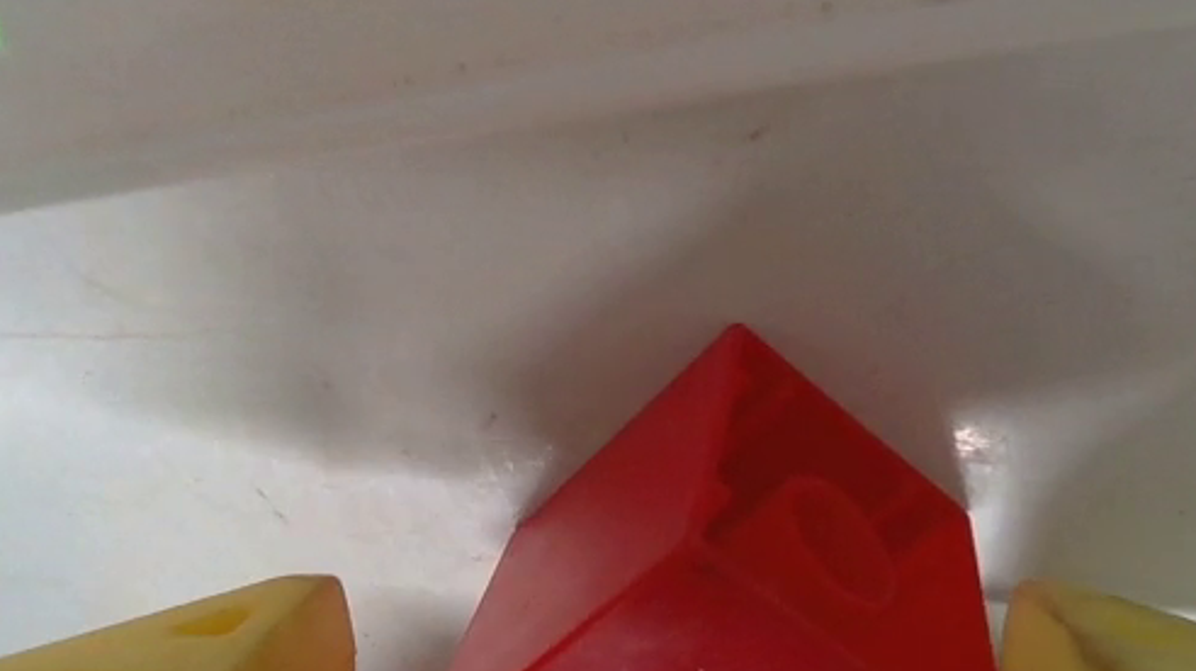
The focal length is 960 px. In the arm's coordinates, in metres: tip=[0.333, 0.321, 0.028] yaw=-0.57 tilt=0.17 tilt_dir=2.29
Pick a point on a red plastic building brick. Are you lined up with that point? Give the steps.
Red plastic building brick: pixel (725, 660)
Spot straight below the gripper: (677, 626)
Error right in the image ≈ 0.007 m
Error up in the image ≈ 0.014 m (measured in the arm's xy plane; from this camera angle, the point appears below the landing spot)
Image right, in the arm's axes = (cos(yaw), sin(yaw)) = (cos(-0.57), sin(-0.57)) = (0.842, -0.540)
Image up, in the arm's axes = (-sin(yaw), cos(yaw)) = (0.540, 0.842)
Move = error right × image right + error up × image up = 0.007 × (0.842, -0.540) + 0.014 × (0.540, 0.842) = (0.013, 0.008) m
Target = tip + move = (0.333, 0.321) + (0.013, 0.008) = (0.346, 0.329) m
Distance to move = √(0.013² + 0.008²) = 0.015 m
Lined up (within 0.02 m)? 0.015 < 0.02, so yes
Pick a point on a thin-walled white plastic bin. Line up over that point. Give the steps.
Thin-walled white plastic bin: pixel (380, 71)
Spot straight below the gripper: (677, 626)
Error right in the image ≈ -0.029 m
Error up in the image ≈ 0.051 m
Image right, in the arm's axes = (cos(yaw), sin(yaw)) = (cos(-0.57), sin(-0.57)) = (0.842, -0.540)
Image up, in the arm's axes = (-sin(yaw), cos(yaw)) = (0.540, 0.842)
Move = error right × image right + error up × image up = -0.029 × (0.842, -0.540) + 0.051 × (0.540, 0.842) = (0.003, 0.059) m
Target = tip + move = (0.333, 0.321) + (0.003, 0.059) = (0.336, 0.380) m
Distance to move = √(0.003² + 0.059²) = 0.059 m
Lined up before moving (within 0.02 m)? 0.059 ≥ 0.02, so no
